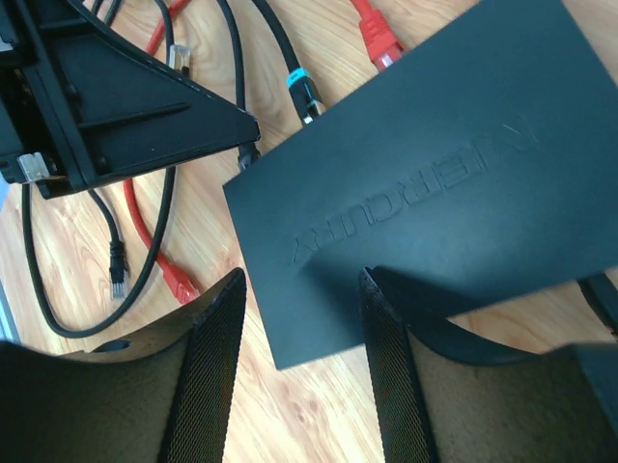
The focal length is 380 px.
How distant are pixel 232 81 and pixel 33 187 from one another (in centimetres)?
31.0

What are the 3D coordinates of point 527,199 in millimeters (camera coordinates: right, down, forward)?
(72, -10, 119)

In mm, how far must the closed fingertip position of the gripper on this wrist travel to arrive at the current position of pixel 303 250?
21

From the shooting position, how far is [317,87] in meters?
0.197

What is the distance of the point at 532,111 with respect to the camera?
11.9cm

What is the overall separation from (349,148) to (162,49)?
0.200 meters

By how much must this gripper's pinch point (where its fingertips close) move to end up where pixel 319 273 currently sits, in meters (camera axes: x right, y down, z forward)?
(0.007, -0.001, 0.013)

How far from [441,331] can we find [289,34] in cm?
18.6

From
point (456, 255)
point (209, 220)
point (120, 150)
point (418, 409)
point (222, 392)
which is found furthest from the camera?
point (209, 220)

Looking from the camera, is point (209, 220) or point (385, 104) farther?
point (209, 220)

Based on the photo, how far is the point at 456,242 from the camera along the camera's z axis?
131 millimetres

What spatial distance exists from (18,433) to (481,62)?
15.0 cm

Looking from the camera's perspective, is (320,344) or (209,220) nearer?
(320,344)

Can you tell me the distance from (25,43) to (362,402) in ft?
0.657

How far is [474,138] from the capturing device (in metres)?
0.129

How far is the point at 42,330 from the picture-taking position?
0.379m

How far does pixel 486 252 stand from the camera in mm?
125

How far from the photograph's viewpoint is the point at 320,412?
18.9 centimetres

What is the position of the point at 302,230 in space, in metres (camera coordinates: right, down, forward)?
(-0.001, 0.000, 0.168)

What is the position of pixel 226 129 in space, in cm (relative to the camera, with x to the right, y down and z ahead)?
(-3.7, -4.7, 17.7)

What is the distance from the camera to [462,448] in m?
0.062

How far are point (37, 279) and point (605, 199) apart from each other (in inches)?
18.03

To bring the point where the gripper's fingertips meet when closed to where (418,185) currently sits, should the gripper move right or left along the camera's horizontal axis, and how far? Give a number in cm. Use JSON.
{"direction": "right", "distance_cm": 4.4}

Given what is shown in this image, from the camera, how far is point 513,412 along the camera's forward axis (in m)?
0.047

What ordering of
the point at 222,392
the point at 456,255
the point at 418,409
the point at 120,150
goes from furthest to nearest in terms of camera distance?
the point at 120,150, the point at 456,255, the point at 222,392, the point at 418,409

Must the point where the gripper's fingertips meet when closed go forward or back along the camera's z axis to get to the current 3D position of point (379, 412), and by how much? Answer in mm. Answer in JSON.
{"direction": "back", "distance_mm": 35}

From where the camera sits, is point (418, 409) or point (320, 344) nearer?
point (418, 409)
